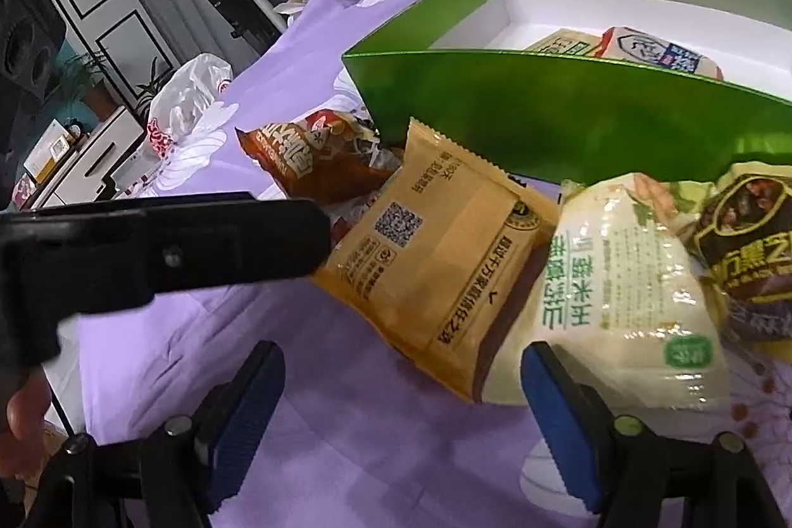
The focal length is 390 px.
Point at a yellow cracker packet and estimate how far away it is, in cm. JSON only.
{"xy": [442, 264], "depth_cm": 13.1}
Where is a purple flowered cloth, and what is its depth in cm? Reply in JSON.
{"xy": [396, 519], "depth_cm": 10.8}
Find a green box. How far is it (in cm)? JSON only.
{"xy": [449, 62], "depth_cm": 15.8}
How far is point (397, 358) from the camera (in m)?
0.151
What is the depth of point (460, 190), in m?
0.144
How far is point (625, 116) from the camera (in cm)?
12.5
